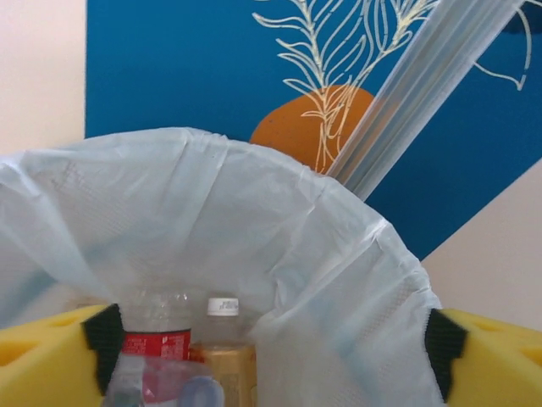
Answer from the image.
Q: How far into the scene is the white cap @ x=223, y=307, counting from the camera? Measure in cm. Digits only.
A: 32.5
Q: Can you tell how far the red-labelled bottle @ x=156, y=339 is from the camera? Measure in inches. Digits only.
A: 10.8
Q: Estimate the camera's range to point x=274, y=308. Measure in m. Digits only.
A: 0.301
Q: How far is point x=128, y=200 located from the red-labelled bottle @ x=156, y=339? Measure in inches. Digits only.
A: 5.0
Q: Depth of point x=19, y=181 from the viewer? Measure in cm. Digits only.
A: 15.7
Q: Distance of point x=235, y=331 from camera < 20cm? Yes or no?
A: no
